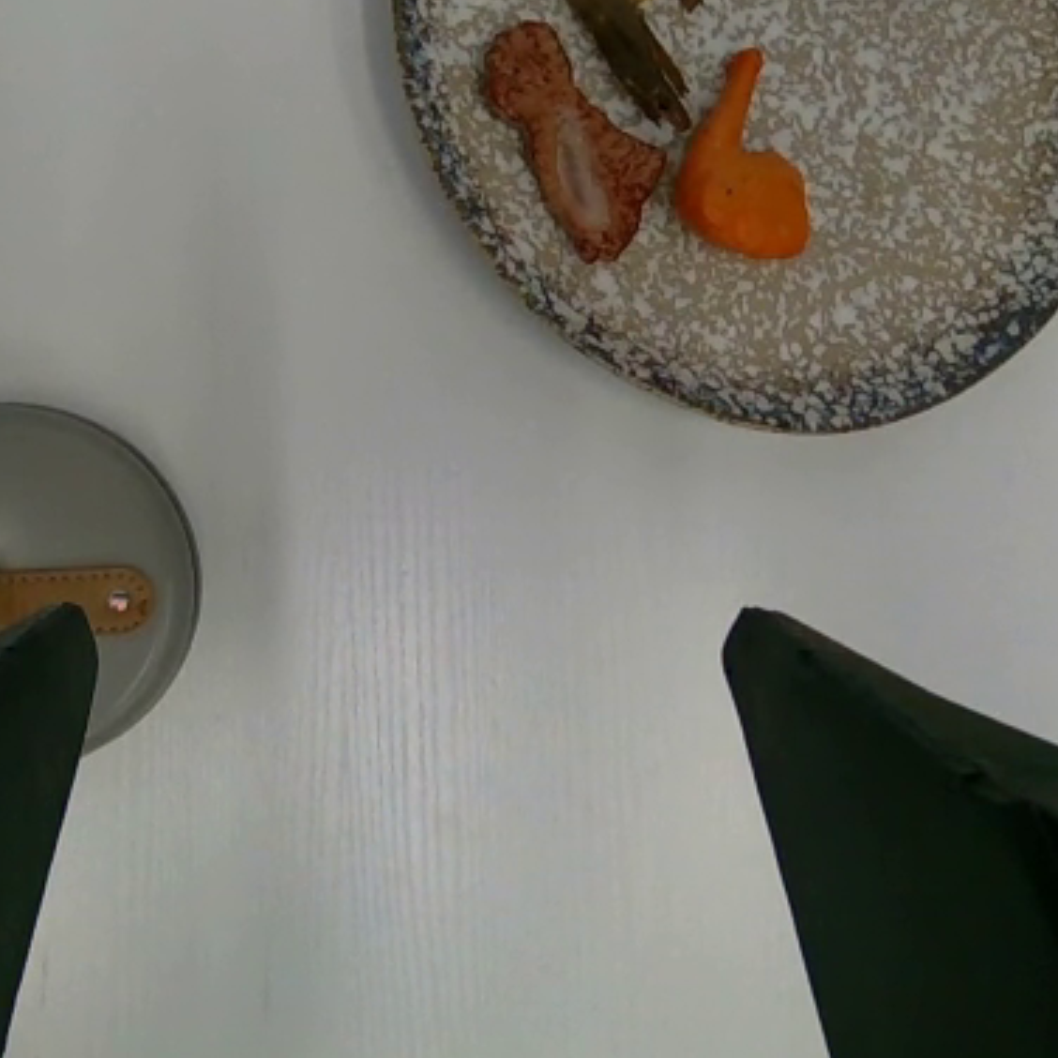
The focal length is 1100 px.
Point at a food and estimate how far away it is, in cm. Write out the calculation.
Pixel: (600, 173)
Edges: (505, 31), (638, 230)
Size in pixels = √((638 − 505)² + (230 − 31)²) = 239 px
Actual size ≈ 7.6 cm
Depth = focal length × actual size / size in pixels = 1100 × 7.6 / 239 = 35.0 cm
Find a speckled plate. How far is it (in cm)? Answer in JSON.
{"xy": [944, 94], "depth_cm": 39.4}
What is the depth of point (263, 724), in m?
0.34
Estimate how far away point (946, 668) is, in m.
0.40
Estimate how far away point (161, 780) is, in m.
0.34
